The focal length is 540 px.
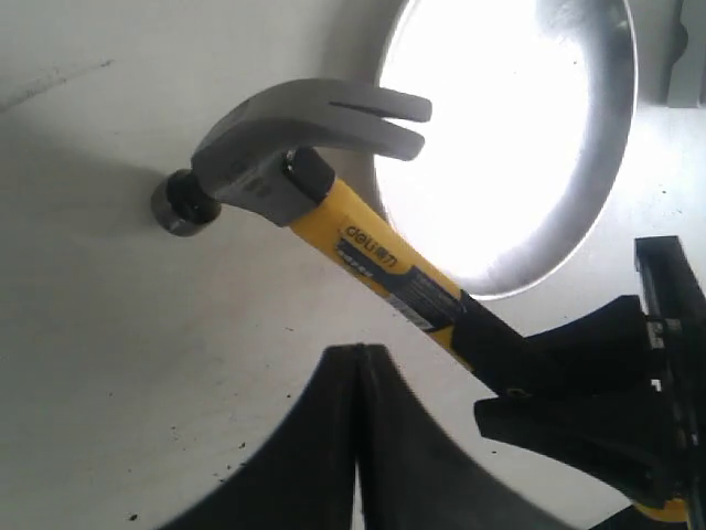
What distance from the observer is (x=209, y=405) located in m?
0.248

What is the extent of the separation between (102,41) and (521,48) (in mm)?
206

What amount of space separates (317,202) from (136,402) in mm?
135

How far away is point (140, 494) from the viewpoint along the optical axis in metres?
0.241

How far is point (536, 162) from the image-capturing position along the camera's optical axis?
322 mm

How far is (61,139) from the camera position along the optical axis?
0.189 m

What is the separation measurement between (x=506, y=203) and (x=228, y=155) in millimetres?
216

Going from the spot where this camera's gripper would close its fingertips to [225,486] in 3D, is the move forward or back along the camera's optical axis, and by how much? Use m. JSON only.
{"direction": "back", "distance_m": 0.052}

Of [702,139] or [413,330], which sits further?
[702,139]

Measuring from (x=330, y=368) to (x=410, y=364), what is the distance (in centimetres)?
21.7

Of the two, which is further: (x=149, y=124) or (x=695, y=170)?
(x=695, y=170)

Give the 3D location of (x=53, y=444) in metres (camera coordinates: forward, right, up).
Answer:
(0.215, -0.116, -0.080)

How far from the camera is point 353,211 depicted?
0.159 metres

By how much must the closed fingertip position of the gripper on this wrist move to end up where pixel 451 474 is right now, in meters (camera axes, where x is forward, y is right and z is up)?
(-0.050, 0.011, 0.002)

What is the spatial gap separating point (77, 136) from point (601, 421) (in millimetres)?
200

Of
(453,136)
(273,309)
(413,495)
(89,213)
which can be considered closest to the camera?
(413,495)

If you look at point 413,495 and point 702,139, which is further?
point 702,139

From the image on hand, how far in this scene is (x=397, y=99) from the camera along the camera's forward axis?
125 millimetres

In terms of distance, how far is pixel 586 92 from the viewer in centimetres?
32.8

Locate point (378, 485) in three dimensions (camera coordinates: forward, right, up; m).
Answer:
(0.068, 0.003, -0.030)

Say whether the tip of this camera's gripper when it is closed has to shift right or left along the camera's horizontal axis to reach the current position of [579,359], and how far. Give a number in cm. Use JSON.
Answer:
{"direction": "right", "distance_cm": 7.9}

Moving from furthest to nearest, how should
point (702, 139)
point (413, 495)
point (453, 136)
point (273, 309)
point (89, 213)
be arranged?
point (702, 139)
point (453, 136)
point (273, 309)
point (89, 213)
point (413, 495)

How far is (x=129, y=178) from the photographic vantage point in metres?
0.204

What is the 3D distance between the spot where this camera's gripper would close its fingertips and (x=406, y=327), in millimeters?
186

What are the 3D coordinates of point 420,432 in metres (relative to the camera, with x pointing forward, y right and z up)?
(0.081, 0.010, -0.029)

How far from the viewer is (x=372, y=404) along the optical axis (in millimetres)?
90

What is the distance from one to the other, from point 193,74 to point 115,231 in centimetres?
6.6
